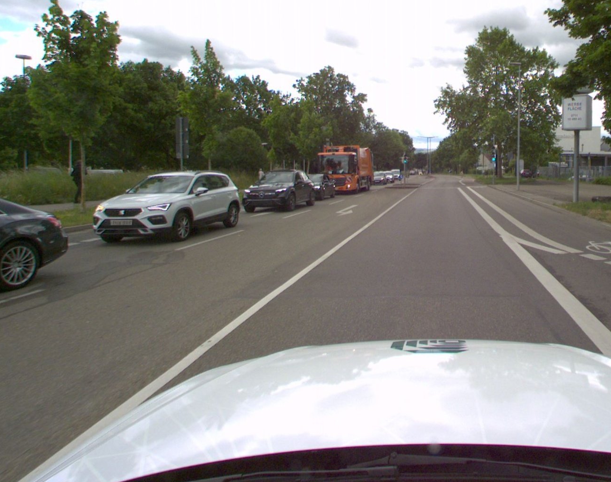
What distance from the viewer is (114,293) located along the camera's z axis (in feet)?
21.9

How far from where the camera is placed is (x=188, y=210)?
38.7ft

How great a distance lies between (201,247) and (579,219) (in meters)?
9.72

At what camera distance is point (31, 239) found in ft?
25.3

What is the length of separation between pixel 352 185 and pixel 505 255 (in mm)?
22828

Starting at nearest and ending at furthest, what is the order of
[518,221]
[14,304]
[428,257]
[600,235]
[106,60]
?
1. [14,304]
2. [428,257]
3. [600,235]
4. [518,221]
5. [106,60]

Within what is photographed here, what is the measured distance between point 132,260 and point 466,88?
153 feet

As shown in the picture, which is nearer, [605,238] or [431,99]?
[605,238]

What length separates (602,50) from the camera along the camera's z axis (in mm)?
8948

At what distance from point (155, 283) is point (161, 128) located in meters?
30.1

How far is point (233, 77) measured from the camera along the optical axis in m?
60.1

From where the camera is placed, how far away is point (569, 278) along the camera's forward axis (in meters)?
5.64

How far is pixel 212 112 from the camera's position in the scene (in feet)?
76.8

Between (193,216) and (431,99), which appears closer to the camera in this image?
(193,216)

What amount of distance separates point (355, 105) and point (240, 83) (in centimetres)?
1611

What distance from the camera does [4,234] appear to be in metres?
7.30

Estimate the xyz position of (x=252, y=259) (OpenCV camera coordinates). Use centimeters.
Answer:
(-80, 28, 843)

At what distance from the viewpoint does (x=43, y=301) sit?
21.6 ft

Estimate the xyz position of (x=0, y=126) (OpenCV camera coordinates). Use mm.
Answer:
(-15585, -6294, 28556)

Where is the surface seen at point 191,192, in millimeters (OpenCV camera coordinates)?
(-2499, -1177, 11613)

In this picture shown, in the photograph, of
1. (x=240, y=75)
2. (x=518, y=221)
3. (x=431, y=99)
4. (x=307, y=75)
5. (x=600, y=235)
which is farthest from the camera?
(x=307, y=75)

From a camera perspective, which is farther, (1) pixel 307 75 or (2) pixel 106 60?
(1) pixel 307 75

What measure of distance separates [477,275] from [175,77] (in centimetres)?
3907
